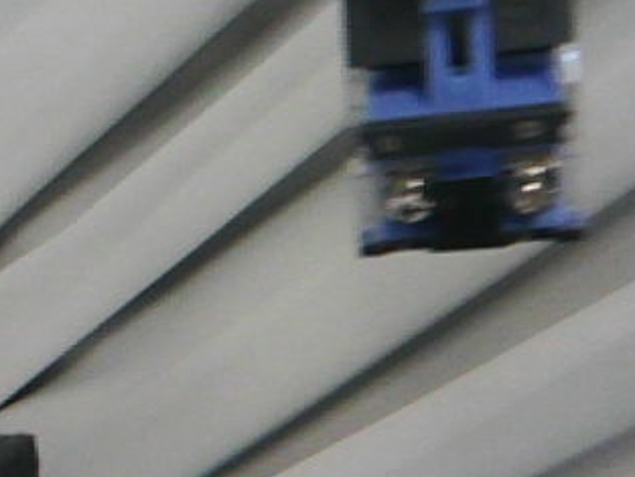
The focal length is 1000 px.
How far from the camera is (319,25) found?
55.8cm

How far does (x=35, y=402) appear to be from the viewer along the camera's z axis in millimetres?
689

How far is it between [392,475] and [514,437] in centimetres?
6.9

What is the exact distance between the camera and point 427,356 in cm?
56.5

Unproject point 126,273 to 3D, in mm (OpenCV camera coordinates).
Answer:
(-120, 22, 632)

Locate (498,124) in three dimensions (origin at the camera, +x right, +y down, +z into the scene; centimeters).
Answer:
(2.1, -1.3, 11.7)

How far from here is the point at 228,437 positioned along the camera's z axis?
594mm

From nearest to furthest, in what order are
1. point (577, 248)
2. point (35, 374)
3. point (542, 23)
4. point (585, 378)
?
point (542, 23), point (585, 378), point (577, 248), point (35, 374)

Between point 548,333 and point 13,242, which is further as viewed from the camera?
point 13,242

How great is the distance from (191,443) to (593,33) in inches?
12.95

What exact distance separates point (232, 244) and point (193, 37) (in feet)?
0.429

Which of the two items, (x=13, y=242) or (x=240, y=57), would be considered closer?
(x=240, y=57)

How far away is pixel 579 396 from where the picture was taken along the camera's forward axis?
19.12 inches

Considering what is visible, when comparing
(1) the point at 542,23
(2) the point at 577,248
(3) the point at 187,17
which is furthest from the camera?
(3) the point at 187,17

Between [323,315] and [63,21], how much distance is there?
0.279 metres

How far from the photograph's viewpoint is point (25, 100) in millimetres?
686

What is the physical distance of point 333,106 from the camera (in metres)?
0.558

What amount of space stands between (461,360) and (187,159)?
0.664 feet

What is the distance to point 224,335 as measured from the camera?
1.912 feet

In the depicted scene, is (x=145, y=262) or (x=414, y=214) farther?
(x=145, y=262)

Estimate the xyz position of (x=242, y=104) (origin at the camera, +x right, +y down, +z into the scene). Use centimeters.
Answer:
(-4.3, -7.8, 58.3)

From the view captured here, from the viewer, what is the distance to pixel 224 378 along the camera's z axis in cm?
58.6
